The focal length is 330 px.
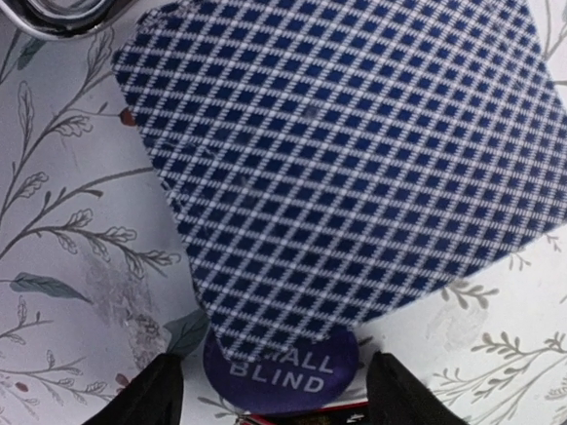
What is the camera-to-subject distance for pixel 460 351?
0.10 meters

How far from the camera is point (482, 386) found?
0.337 ft

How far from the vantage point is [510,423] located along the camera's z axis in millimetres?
112

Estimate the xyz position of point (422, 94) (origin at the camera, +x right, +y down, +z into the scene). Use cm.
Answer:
(2.5, -2.1, 5.4)

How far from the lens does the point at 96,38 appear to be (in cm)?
7.0

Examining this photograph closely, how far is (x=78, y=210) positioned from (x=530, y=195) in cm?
10.9

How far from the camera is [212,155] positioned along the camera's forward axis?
0.184 feet

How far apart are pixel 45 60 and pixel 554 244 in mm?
171

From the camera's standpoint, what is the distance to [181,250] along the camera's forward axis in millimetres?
85

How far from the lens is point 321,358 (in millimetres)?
93

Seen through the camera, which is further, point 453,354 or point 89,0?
point 453,354

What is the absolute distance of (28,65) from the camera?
0.229 feet

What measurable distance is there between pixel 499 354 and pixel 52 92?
0.560 ft

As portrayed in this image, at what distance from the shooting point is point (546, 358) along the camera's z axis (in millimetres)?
102

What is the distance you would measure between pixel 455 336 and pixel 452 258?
2.44 inches

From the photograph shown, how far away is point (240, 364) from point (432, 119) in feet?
0.27

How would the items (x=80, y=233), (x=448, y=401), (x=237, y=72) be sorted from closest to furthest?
(x=237, y=72) → (x=80, y=233) → (x=448, y=401)

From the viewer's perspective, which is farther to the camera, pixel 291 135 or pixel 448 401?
pixel 448 401

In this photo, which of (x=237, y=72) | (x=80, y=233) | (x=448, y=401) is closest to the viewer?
(x=237, y=72)

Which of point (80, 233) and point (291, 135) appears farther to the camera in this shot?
point (80, 233)

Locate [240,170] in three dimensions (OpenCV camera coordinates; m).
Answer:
(-0.007, -0.007, 0.056)

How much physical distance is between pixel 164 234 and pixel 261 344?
0.04m

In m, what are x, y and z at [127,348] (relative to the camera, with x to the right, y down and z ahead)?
(-0.050, 0.044, 0.093)
